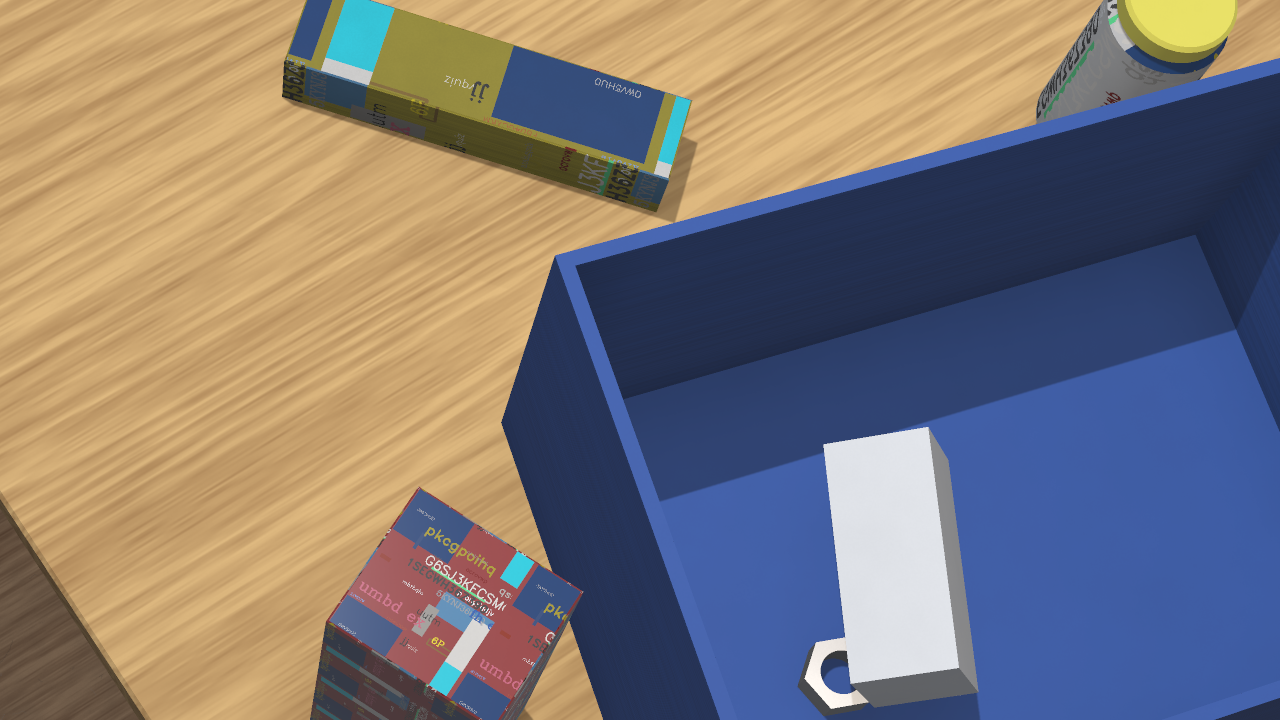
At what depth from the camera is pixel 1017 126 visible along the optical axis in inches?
55.26

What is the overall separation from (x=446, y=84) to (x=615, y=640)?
29.6 centimetres

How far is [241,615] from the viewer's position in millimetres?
1260

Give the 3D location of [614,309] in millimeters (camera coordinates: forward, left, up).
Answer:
(1178, 11, 22)

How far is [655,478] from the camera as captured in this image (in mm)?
1308

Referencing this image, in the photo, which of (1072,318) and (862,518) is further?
(1072,318)

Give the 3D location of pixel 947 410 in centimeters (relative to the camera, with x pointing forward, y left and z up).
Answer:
(134.2, -15.2, -2.5)

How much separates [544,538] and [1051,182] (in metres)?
0.29

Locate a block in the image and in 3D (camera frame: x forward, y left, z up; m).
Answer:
[900, 568], at (1.231, -0.118, -0.094)

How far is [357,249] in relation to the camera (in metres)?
1.33

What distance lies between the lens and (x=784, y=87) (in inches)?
54.78

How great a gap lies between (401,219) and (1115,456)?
37.1cm

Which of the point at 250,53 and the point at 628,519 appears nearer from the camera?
the point at 628,519

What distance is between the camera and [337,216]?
1332 mm

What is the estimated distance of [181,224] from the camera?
1.32 metres

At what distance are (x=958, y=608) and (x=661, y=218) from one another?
25.5cm

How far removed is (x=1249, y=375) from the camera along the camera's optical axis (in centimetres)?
137.3
